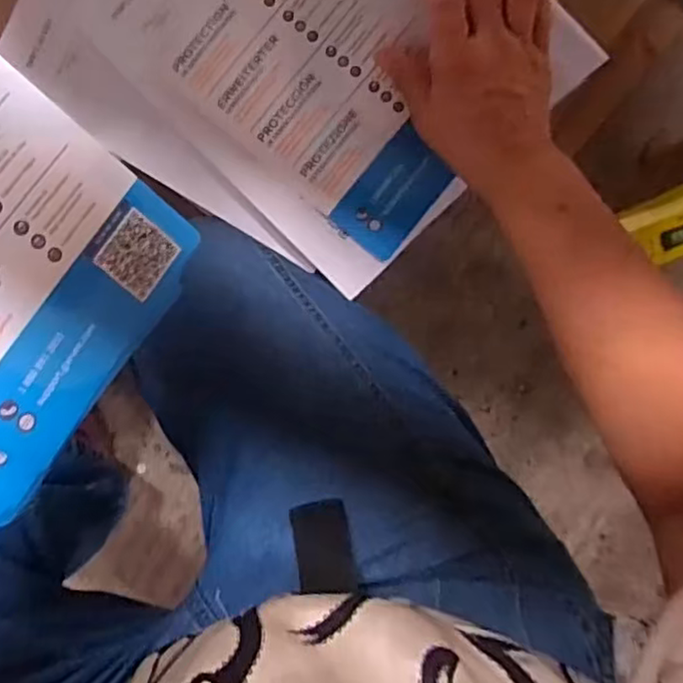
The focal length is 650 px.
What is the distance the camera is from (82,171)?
1.019 feet

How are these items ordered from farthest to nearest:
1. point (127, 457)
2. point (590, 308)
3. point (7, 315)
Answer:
point (127, 457), point (590, 308), point (7, 315)

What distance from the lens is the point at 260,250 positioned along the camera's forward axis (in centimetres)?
45.5

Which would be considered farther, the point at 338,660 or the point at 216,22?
the point at 216,22

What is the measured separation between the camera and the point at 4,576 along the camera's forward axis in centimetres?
40.6

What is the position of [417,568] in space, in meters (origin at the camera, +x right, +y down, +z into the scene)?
(0.038, 0.126, 0.431)

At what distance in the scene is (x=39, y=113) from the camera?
29.2 centimetres

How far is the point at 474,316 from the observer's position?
0.73 metres

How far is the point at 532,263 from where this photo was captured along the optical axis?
15.43 inches

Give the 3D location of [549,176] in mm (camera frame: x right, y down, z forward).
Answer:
(112, -96, 384)

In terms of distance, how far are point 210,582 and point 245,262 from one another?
20.2 cm

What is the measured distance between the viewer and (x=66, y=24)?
1.340 ft

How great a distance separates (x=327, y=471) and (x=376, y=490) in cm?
3.0

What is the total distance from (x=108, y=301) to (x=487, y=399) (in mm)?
510

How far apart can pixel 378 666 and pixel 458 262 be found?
49.5cm

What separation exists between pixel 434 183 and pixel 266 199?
116 millimetres

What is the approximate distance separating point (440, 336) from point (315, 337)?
0.32 m

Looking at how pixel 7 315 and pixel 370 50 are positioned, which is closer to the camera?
pixel 7 315

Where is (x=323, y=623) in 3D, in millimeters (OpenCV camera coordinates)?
(-11, 106, 283)

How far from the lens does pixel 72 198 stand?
0.31 metres

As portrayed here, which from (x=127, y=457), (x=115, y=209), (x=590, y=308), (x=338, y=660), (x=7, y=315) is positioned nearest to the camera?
(x=338, y=660)

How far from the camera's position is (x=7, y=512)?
1.010 ft
